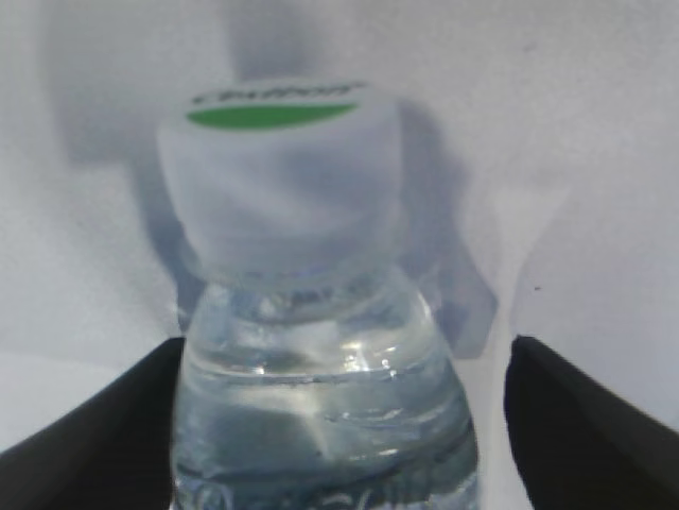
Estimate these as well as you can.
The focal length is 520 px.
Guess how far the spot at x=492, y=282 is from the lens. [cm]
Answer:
11.9 centimeters.
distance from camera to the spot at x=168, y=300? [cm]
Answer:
11.6 centimeters.
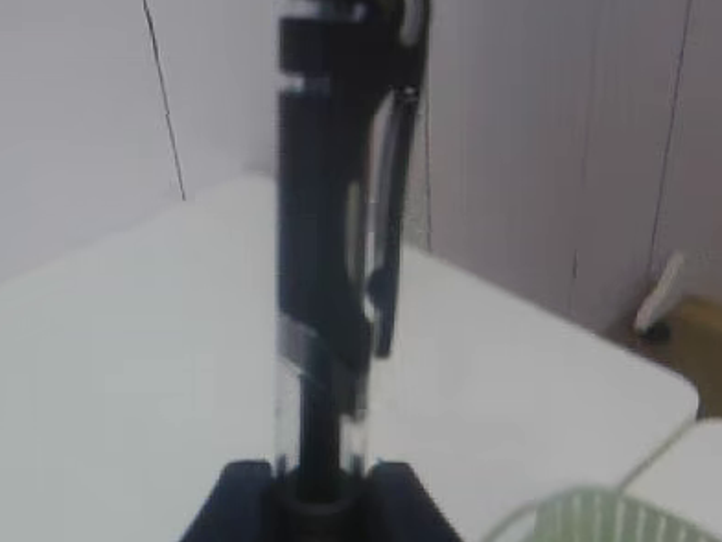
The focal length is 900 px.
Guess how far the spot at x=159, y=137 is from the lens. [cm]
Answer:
97.7 centimeters.
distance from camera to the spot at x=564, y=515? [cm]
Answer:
52.8 centimeters.
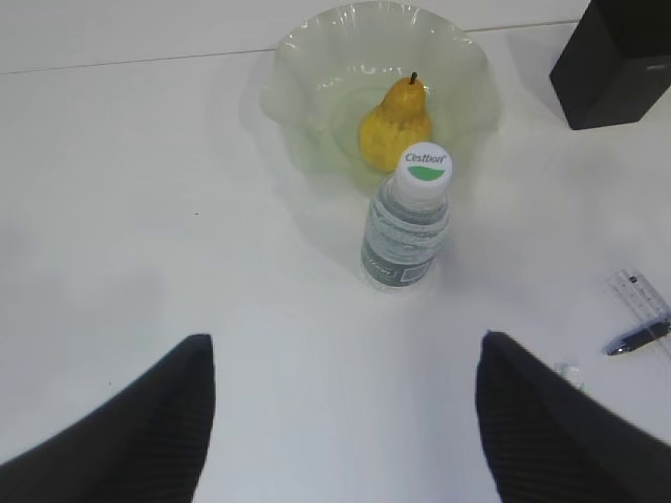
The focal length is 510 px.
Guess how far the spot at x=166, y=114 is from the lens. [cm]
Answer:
52.9 centimeters.
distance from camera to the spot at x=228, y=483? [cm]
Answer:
39.3 centimeters.
